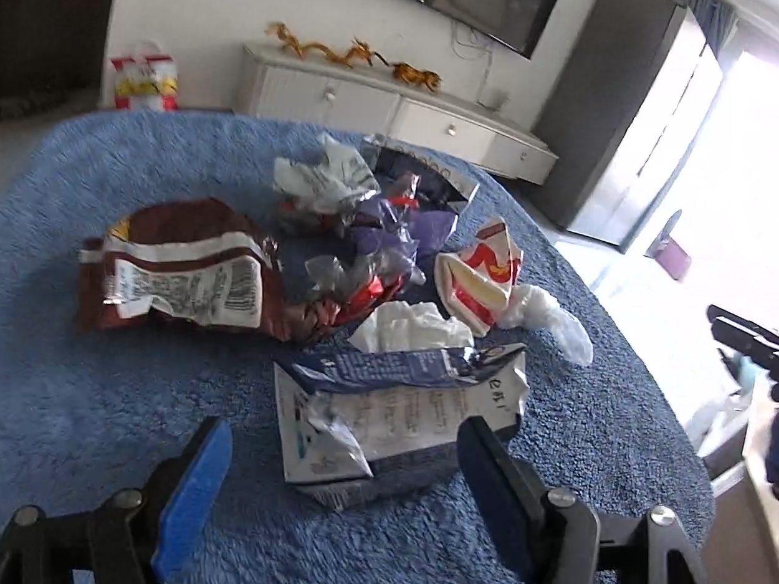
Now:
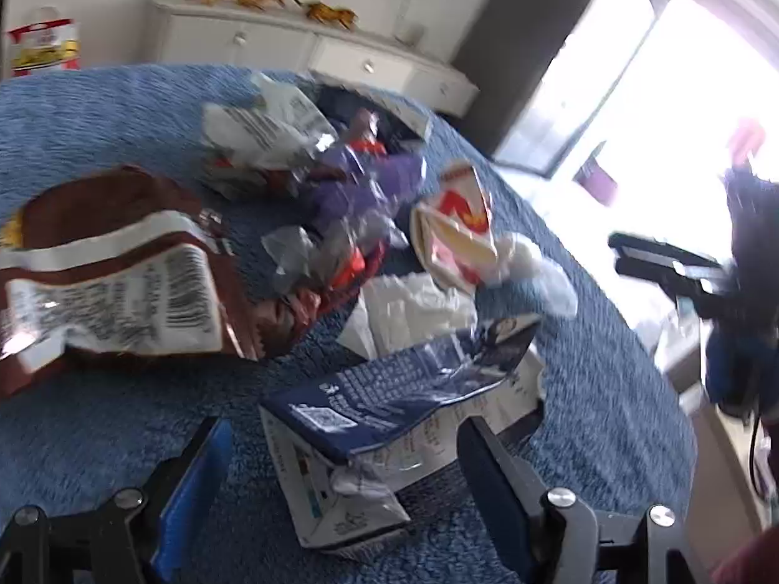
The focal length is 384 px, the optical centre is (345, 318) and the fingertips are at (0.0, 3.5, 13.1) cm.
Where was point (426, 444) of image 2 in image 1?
[404, 429]
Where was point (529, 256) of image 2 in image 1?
[544, 304]
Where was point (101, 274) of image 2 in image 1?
[184, 269]
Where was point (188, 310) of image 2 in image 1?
[241, 299]
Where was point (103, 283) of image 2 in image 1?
[184, 276]
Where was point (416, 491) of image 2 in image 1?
[389, 463]
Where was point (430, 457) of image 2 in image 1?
[405, 439]
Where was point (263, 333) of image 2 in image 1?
[292, 323]
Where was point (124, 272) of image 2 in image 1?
[201, 270]
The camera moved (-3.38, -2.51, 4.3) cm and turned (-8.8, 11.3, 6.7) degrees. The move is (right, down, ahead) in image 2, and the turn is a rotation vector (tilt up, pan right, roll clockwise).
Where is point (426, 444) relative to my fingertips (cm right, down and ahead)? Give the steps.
Match in image 1: (404, 429)
Lens distortion: small
Without the rotation = (404, 429) rotated by (8.8, -11.3, -6.7) degrees = (336, 363)
Disparity in x = 336 - 426 = -90 px
Pixels from centre = 336 - 345 = -9 px
Depth = (focal length · move right - pixels from centre · move ahead) / disparity = (384 · (-3.38) - (-9) · 4.3) / (-90) = (-1297.92 - (-38.7)) / (-90) = -1259.22 / (-90) = 14.0 cm
Right of the camera ≈ 3.1 cm
Down from the camera ≈ 4.9 cm
Offset = (right, down, depth) - fingertips = (3.1, 4.9, 14.0) - (0.0, 3.5, 13.1) = (3.1, 1.4, 0.9) cm
Between the fingers? maybe
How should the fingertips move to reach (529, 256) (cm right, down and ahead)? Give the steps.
Match in image 1: (544, 304)
Lens distortion: large, but it has little effect on this depth
Without the rotation = (544, 304) rotated by (8.8, -11.3, -6.7) degrees = (453, 230)
Disparity in x = 453 - 529 = -76 px
Pixels from centre = 453 - 345 = 108 px
Depth = (focal length · move right - pixels from centre · move ahead) / disparity = (384 · (-3.38) - 108 · 4.3) / (-76) = (-1297.92 - 464.4) / (-76) = -1762.32 / (-76) = 23.2 cm
Right of the camera ≈ 12.3 cm
Down from the camera ≈ -4.1 cm
Offset = (right, down, depth) - fingertips = (12.3, -4.1, 23.2) - (0.0, 3.5, 13.1) = (12.3, -7.6, 10.1) cm
Between the fingers? no
